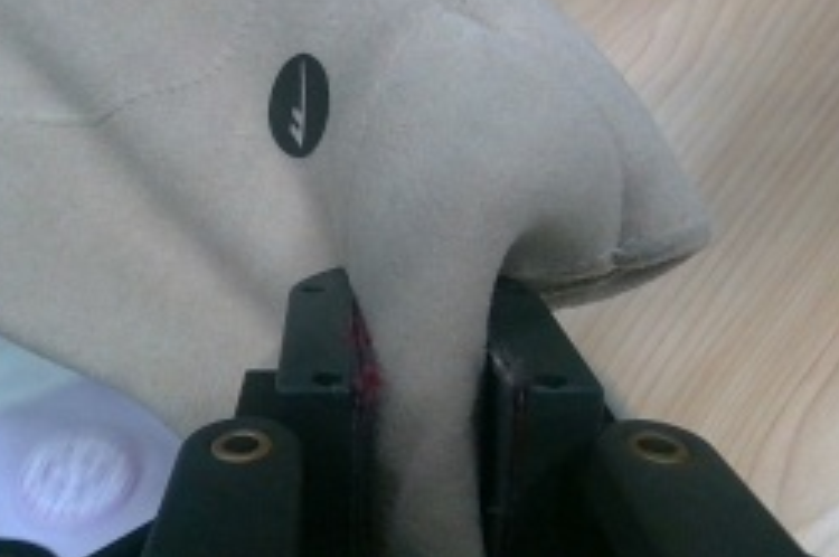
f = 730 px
- Okay, and how long is the small dark oval logo, in cm? Just the number.
= 1.6
